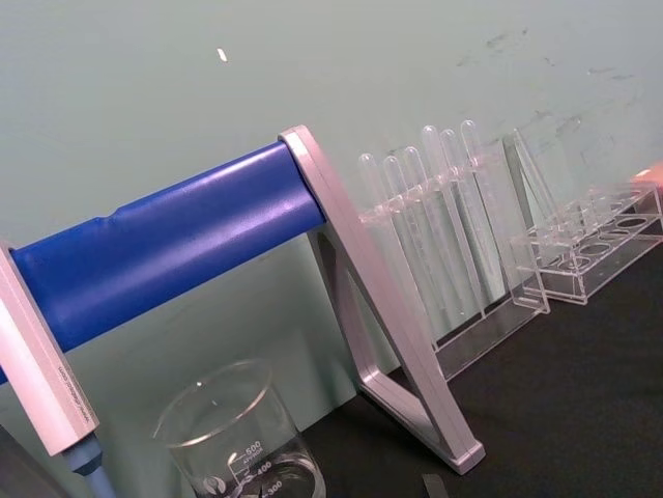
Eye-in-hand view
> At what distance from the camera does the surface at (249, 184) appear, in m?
0.29 m
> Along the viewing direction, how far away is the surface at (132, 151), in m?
0.41 m
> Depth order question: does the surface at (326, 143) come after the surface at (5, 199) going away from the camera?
yep
